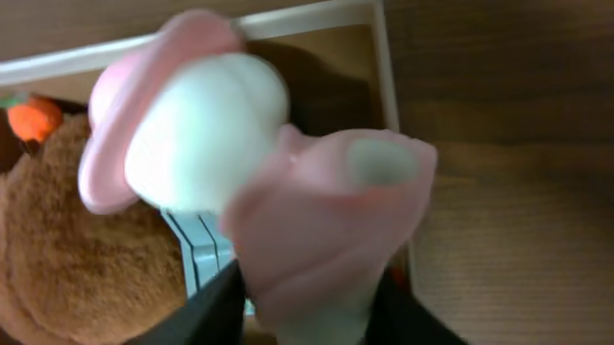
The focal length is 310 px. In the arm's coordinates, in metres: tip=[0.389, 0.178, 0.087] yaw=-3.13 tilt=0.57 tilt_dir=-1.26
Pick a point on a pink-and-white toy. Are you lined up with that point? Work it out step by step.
Pink-and-white toy: pixel (230, 152)
Spot straight below the gripper: (303, 285)
Offset right in the image: about -0.019 m
Offset up in the image: about 0.038 m
Image right, in the arm's axes = (cos(yaw), sin(yaw)) = (cos(-3.13), sin(-3.13)) = (-1.000, -0.012)
Image up, in the arm's axes = (-sin(yaw), cos(yaw)) = (0.012, -1.000)
Move = offset right * image right + offset up * image up = -0.019 * (-1.000, -0.012) + 0.038 * (0.012, -1.000) = (0.019, -0.038) m
New position = tip + move = (0.389, 0.178) + (0.019, -0.038) = (0.408, 0.140) m
Length of the move = sqrt(0.019^2 + (-0.038)^2) = 0.042 m
Lined up (within 0.02 m)? 0.042 >= 0.02, so no
